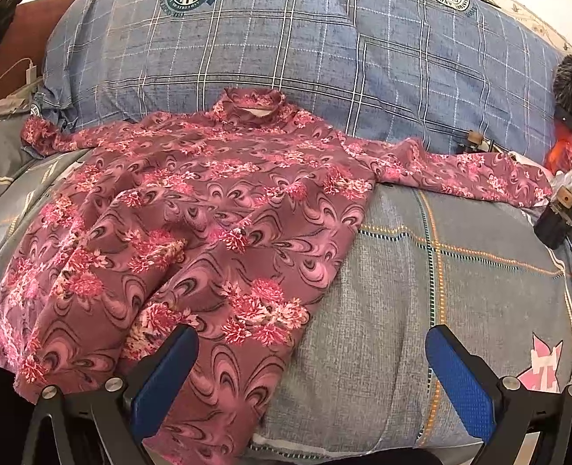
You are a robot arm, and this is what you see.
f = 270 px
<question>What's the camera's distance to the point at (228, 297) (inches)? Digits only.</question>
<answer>7</answer>
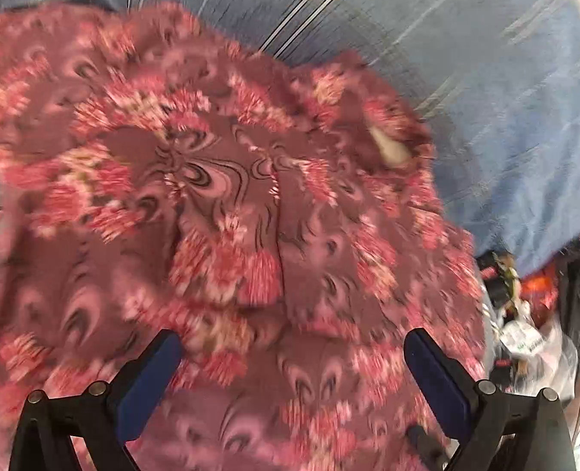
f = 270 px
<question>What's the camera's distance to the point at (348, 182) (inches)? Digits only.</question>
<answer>9</answer>
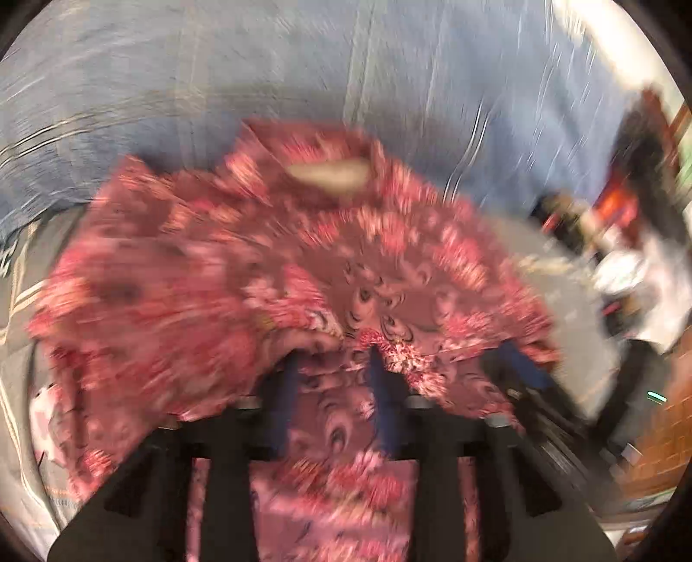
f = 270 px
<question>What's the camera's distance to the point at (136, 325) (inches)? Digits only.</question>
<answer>6</answer>
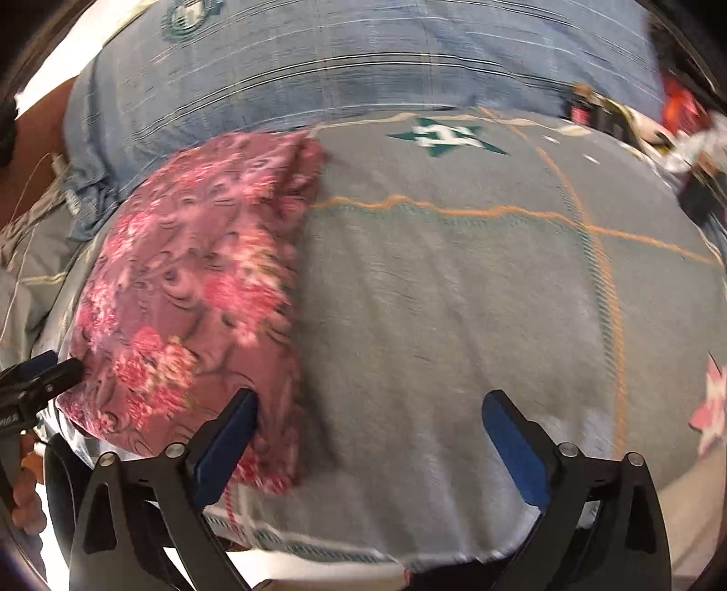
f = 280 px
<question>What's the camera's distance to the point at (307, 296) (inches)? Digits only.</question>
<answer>6</answer>
